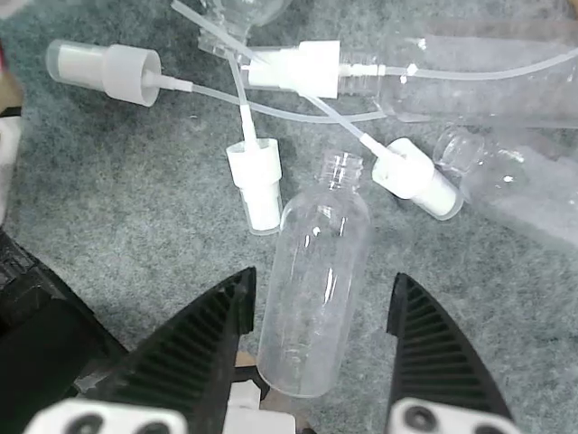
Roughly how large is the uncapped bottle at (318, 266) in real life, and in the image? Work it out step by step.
True size ≈ 13.1 cm
Edges: (295, 396), (340, 151)
Apparent size = √((340 − 295)² + (396 − 151)²) = 249 px
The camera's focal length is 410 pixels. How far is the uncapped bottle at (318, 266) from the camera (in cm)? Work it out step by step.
Depth = focal length × true size / apparent size = 410 × 13.1 / 249 = 21.6 cm
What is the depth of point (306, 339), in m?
0.217
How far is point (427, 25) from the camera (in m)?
0.186
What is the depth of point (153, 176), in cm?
20.0
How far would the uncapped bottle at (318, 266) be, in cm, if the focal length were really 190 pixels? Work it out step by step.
Depth = focal length × true size / apparent size = 190 × 13.1 / 249 = 10.0 cm
